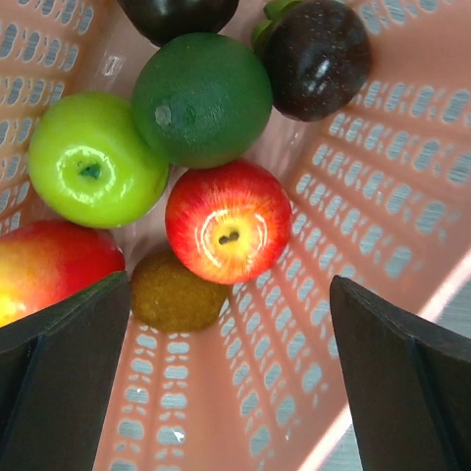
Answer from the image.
What's the approach distance from the fingertips to the glossy red apple seen at x=228, y=222?
A) 0.144 metres
B) 0.094 metres
C) 0.040 metres
D) 0.061 metres
D
Given the gripper's current pointing direction, how far ahead of the fingertips is the bright green apple seen at x=94, y=159?
A) 0.151 metres
B) 0.073 metres
B
In order to align with the small brown fruit seen at x=179, y=292, should the arm translate left or right?
A) left
B) right
A
Along the approach vector, what's the offset from the TCP to the red-and-yellow mango seen at x=14, y=274?
A) 0.017 metres
B) 0.048 metres
C) 0.029 metres
A
Depth reading at the dark purple fruit seen at x=317, y=57?
A) 0.126 metres
B) 0.199 metres
B
Which would be closer to the fingertips, the pink lattice plastic basket seen at x=392, y=167 or the dark green round fruit seen at x=202, y=99?
A) the pink lattice plastic basket
B) the dark green round fruit
B
